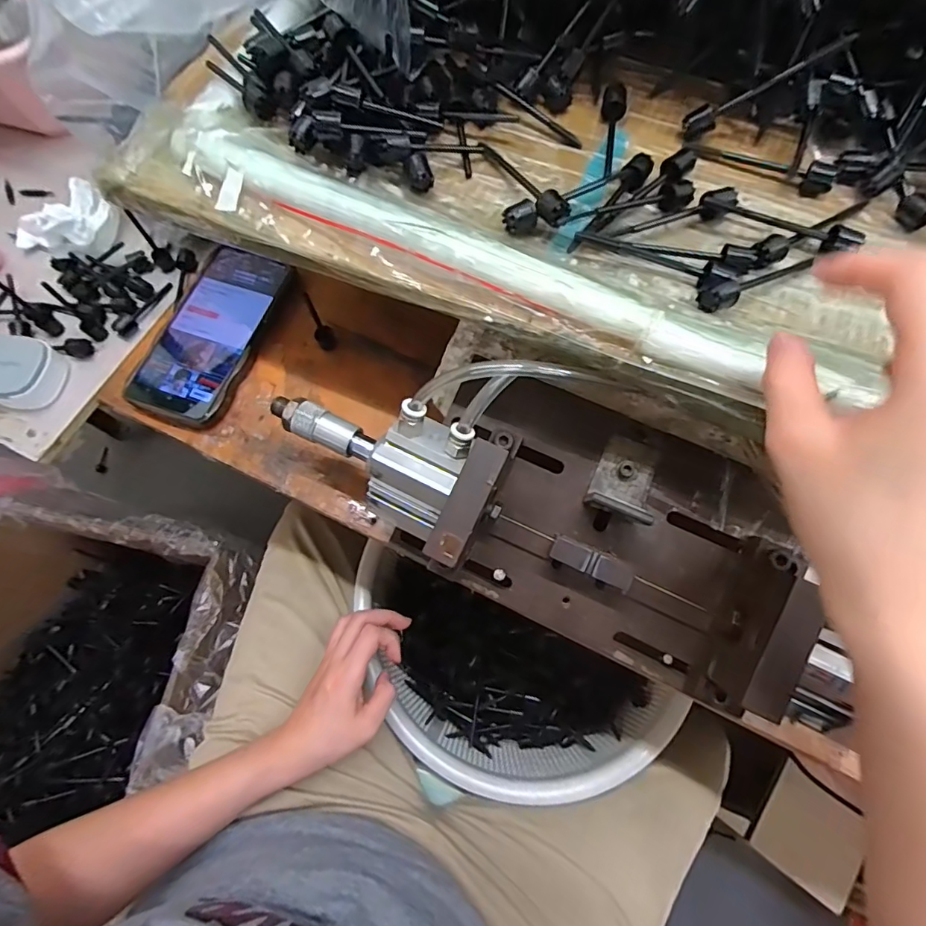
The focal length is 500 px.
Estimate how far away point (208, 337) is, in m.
0.41
